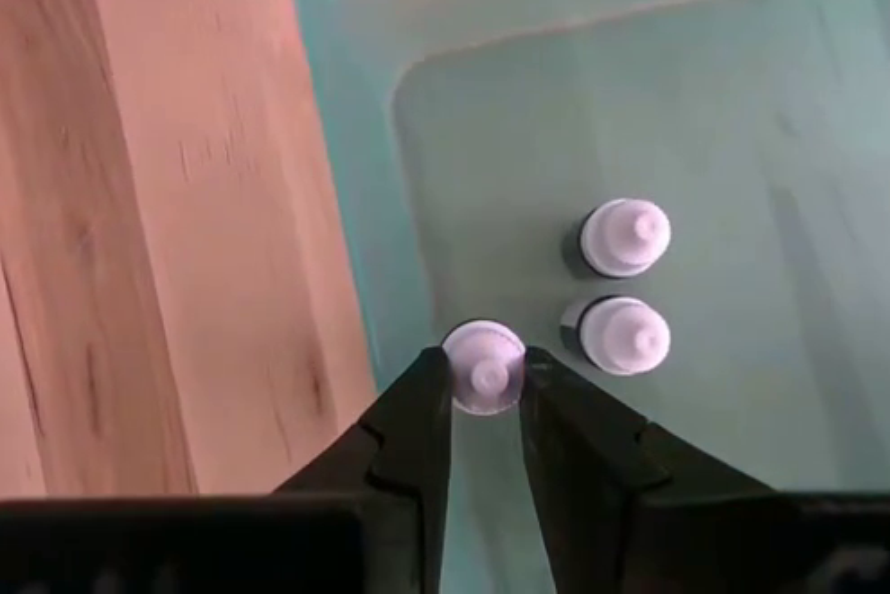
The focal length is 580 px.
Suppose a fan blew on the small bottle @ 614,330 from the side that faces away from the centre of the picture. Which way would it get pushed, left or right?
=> left
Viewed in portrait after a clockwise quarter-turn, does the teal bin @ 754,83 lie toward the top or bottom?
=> bottom
